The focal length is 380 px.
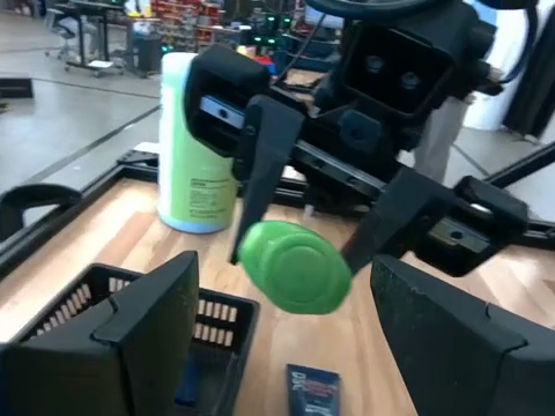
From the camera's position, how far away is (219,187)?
47.3 centimetres

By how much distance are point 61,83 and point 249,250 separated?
5.59 meters

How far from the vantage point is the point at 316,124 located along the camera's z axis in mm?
201

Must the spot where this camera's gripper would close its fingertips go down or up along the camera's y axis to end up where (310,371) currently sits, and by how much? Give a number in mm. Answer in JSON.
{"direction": "down", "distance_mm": 119}

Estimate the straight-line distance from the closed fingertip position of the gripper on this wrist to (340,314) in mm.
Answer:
307

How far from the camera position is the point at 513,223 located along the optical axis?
0.594 feet

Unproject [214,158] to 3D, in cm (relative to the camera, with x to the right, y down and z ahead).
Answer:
(-7.7, -5.9, 45.1)

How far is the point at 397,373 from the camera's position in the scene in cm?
33.9

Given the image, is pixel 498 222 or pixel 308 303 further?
pixel 498 222

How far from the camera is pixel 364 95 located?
0.19 m

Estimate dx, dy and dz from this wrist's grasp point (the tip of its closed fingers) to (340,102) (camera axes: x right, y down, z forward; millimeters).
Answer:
(30, -76, 90)

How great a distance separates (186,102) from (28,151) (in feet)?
10.30

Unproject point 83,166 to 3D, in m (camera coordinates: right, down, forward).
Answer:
(-1.418, -0.301, 2.644)

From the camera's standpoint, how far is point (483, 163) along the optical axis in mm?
3708

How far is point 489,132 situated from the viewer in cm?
500.1

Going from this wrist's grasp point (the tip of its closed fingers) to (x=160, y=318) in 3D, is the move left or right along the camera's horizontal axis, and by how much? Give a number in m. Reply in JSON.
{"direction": "left", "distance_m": 0.025}

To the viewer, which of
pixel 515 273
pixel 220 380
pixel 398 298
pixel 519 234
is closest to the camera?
pixel 398 298

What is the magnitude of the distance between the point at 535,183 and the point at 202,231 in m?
3.77

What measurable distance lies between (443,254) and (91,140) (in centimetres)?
340.3

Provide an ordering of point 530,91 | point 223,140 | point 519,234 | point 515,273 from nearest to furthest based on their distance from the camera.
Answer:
point 519,234
point 223,140
point 515,273
point 530,91

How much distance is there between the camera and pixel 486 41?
0.17 m

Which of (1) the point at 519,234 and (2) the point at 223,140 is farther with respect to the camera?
(2) the point at 223,140

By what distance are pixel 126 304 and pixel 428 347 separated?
0.203 ft

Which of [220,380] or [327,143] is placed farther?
[220,380]

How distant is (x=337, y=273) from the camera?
0.363 ft

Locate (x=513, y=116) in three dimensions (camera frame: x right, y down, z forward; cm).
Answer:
(282.2, -110.1, 466.2)

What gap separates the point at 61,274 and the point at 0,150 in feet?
9.81
